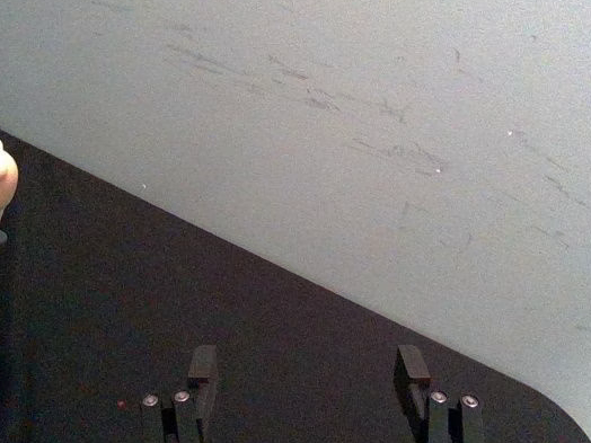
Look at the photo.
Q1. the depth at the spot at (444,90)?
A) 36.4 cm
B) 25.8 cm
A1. A

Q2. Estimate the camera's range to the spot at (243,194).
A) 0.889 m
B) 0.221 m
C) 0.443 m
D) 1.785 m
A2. C

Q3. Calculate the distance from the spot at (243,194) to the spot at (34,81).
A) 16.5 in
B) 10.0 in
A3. B

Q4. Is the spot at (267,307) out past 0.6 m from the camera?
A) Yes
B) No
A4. B

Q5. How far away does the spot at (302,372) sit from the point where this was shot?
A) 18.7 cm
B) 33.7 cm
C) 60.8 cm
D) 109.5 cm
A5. B

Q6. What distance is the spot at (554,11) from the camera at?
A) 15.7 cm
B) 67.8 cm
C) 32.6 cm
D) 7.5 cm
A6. C

